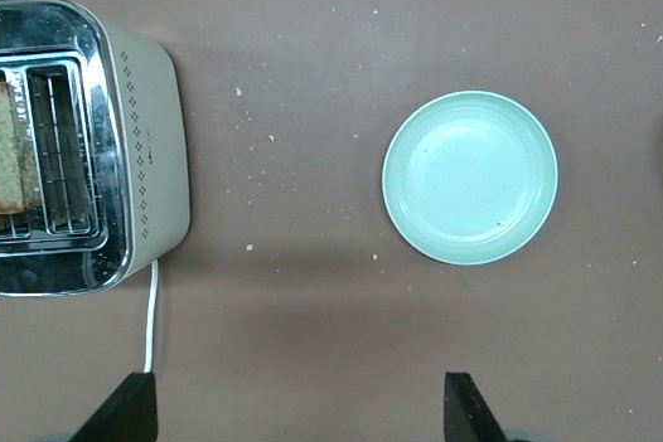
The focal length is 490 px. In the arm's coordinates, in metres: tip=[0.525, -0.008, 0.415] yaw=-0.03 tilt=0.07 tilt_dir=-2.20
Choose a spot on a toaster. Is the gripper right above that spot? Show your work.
Toaster: at (58, 150)
Spot straight below the gripper: (339, 197)
Offset right in the image: about -0.237 m
Offset up in the image: about 0.068 m
Image right, in the arm's axes = (cos(yaw), sin(yaw)) = (cos(-0.03), sin(-0.03)) = (1.000, -0.030)
Image up, in the arm's axes = (-sin(yaw), cos(yaw)) = (0.030, 1.000)
Move = offset right * image right + offset up * image up = -0.237 * (1.000, -0.030) + 0.068 * (0.030, 1.000) = (-0.235, 0.075) m
New position = tip + move = (0.525, -0.008) + (-0.235, 0.075) = (0.290, 0.067) m
Length of the move = sqrt((-0.235)^2 + 0.075^2) = 0.247 m
Lined up (within 0.02 m)? 0.247 >= 0.02, so no
